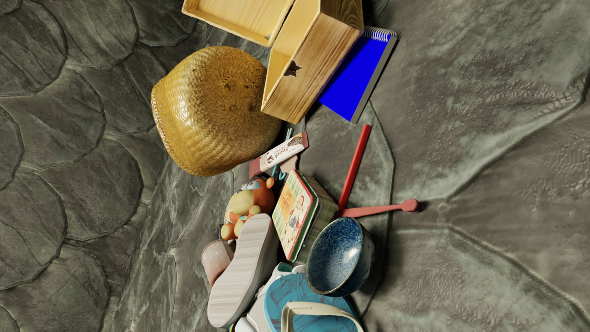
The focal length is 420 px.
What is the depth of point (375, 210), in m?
0.61
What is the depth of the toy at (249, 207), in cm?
94.7
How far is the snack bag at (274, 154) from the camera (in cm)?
94.0
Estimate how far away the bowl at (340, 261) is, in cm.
59.2
